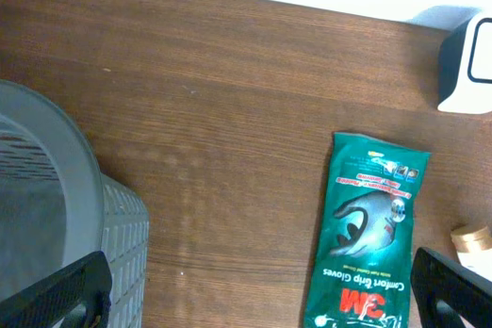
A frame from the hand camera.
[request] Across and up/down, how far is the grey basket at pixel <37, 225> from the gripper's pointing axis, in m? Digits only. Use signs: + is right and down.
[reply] (-0.290, 0.177)
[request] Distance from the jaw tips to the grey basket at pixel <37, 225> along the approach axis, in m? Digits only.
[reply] 0.241
